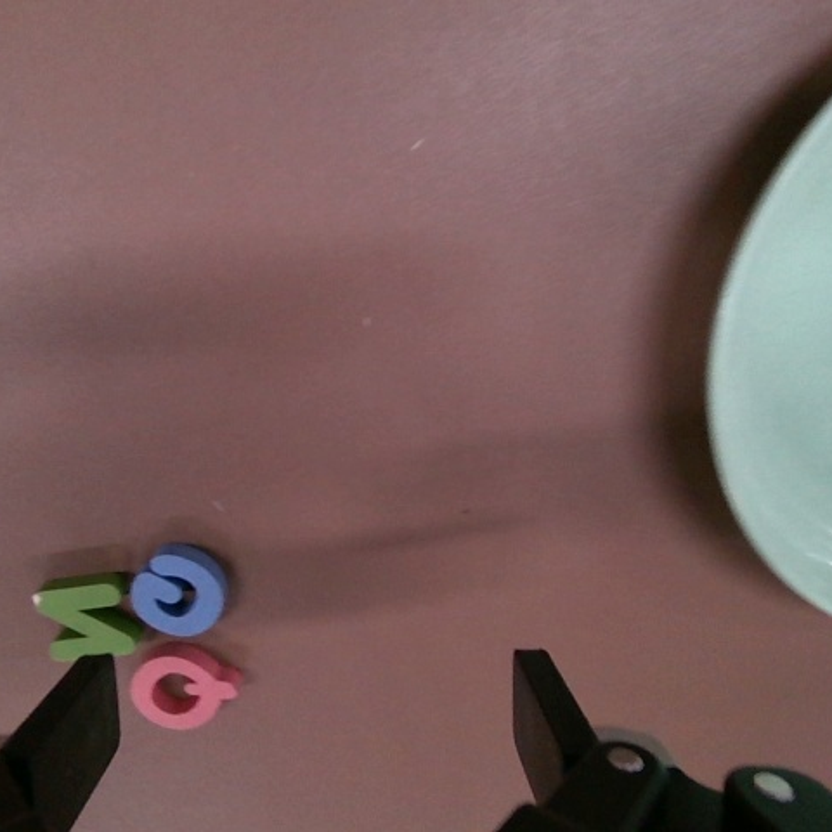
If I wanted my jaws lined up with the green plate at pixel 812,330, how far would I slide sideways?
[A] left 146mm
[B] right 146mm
[B]

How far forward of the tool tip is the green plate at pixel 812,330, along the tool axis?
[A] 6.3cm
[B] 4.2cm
[B]

